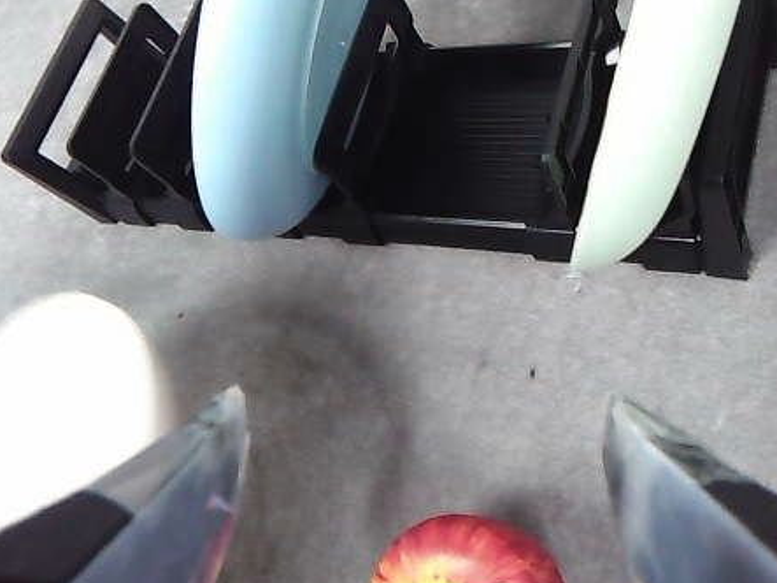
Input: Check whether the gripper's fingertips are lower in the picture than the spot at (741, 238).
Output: Yes
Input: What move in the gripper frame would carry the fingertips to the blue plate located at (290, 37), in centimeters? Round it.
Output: Left by 5cm; up by 5cm; forward by 18cm
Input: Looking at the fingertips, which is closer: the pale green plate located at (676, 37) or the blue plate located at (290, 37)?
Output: The pale green plate
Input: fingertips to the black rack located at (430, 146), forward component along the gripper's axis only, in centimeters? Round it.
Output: ~30cm
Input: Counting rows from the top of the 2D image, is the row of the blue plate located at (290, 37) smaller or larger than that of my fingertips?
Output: Smaller
